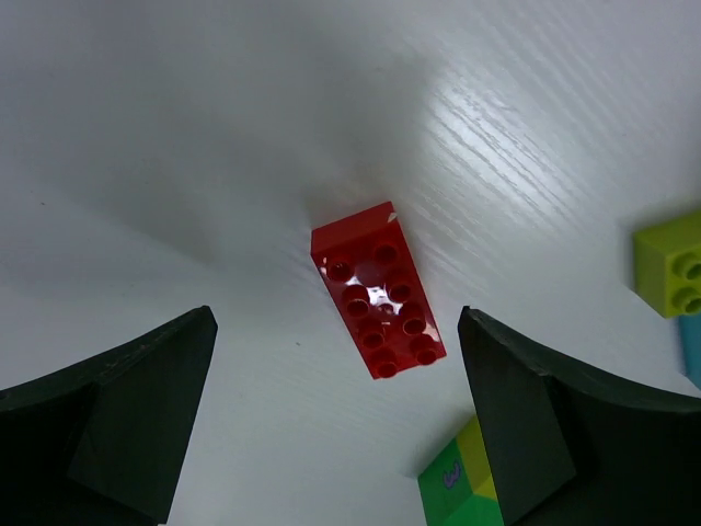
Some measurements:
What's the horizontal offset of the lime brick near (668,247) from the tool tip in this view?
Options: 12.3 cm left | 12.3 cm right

12.3 cm right

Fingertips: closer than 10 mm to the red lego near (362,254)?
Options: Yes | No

No

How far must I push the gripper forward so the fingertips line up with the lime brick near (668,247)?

2.3 cm

